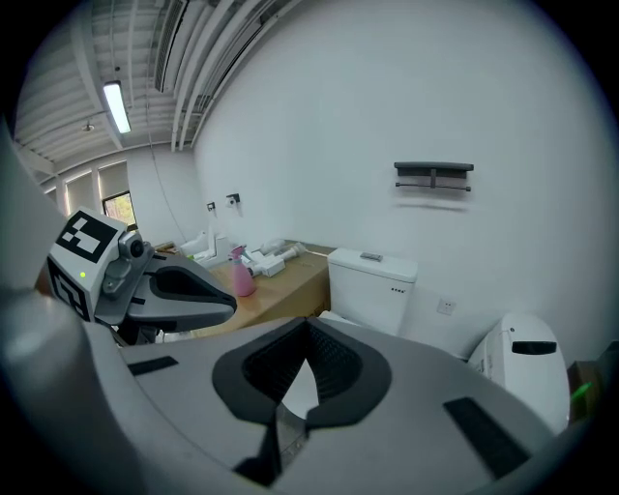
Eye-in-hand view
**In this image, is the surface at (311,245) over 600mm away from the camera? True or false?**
true

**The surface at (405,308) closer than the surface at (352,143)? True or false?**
true

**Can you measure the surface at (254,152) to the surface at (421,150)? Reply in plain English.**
The direct distance between the surface at (254,152) and the surface at (421,150) works out to 1234mm.

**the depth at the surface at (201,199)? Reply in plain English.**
The surface at (201,199) has a depth from the camera of 2934mm.

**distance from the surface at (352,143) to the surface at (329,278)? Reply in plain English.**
Measured in 3D, the distance from the surface at (352,143) to the surface at (329,278) is 679mm.

